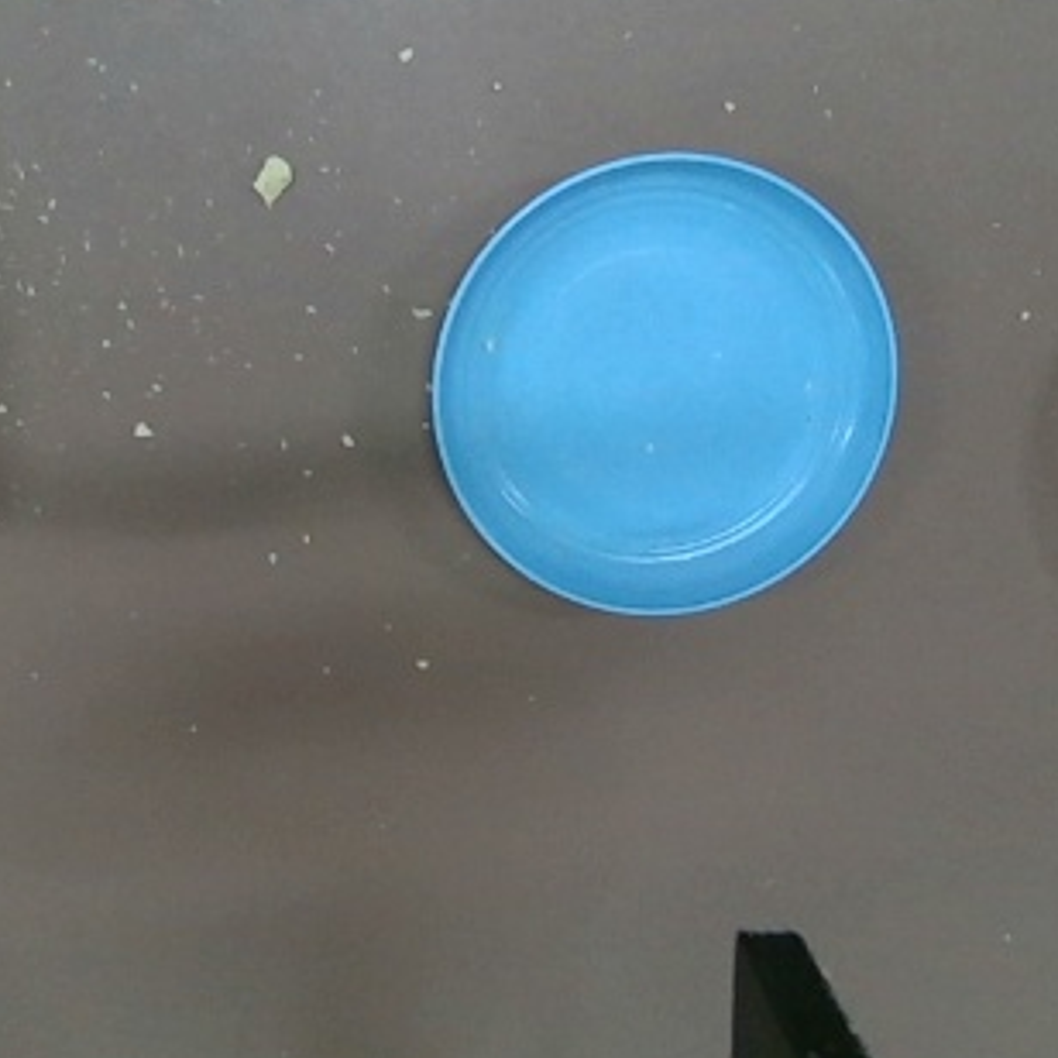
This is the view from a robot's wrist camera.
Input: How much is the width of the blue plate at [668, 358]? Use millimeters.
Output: 199 mm.
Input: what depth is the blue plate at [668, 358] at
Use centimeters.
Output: 58.2 cm.
